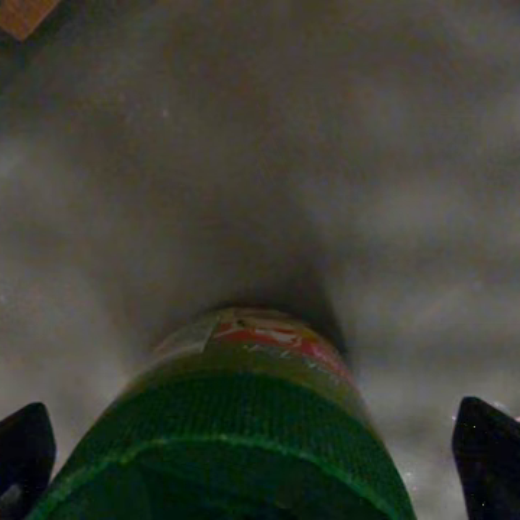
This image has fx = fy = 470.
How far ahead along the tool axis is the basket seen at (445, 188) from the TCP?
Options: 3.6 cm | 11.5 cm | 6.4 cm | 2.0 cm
6.4 cm

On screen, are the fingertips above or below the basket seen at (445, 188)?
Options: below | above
below

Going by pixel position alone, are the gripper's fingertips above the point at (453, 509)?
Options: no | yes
yes

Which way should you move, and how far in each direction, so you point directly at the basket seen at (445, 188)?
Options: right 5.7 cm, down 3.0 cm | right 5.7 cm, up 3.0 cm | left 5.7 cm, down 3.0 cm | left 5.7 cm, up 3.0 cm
right 5.7 cm, up 3.0 cm

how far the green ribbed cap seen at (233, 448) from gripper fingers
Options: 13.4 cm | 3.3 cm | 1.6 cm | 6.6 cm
3.3 cm

